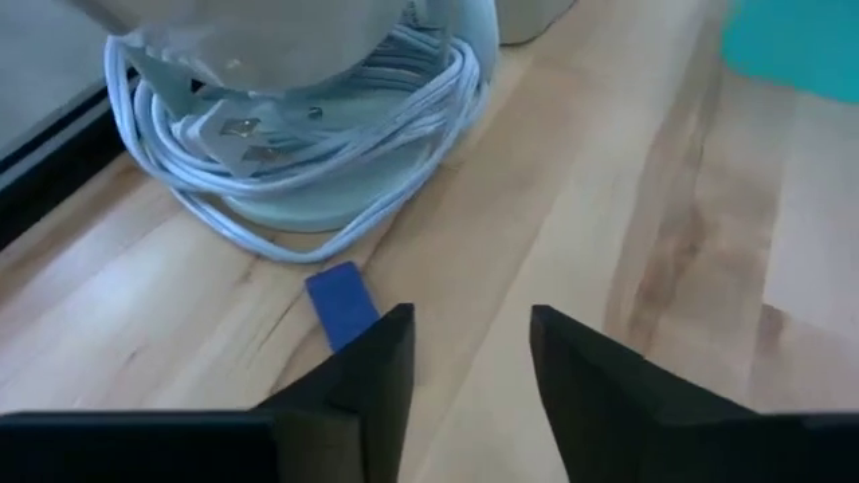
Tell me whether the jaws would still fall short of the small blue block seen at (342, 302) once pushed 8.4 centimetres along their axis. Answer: No.
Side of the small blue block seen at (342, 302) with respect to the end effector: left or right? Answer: Left.
